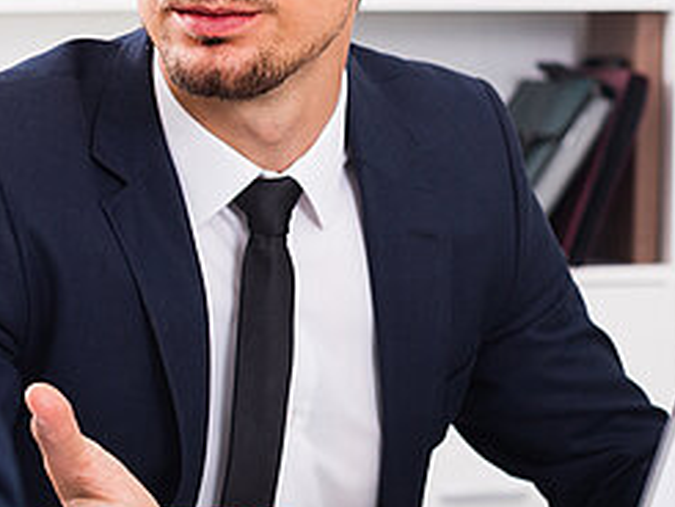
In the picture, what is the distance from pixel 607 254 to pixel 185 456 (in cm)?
161

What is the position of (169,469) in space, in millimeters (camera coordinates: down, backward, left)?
(169, -1705, 131)

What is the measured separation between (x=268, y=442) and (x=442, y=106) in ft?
1.29

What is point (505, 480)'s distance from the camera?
3.03 metres

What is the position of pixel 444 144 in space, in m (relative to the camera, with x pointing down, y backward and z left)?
(-0.09, -1.89, -0.09)

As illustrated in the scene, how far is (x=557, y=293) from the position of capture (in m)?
1.90

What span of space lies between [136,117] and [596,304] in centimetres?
141

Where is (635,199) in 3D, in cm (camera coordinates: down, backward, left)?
(-8, -316, -42)

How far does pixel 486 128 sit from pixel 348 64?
135 mm

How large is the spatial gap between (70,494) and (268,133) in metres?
0.53

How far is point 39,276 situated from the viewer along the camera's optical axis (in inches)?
66.7

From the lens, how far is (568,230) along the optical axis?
10.2ft

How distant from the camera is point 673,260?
311 cm

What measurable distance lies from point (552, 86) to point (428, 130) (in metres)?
1.29

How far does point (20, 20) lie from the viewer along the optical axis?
306 centimetres

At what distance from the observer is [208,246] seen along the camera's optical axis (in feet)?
5.81

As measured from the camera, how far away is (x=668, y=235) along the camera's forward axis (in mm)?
3125

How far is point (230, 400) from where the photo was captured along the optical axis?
1703 millimetres
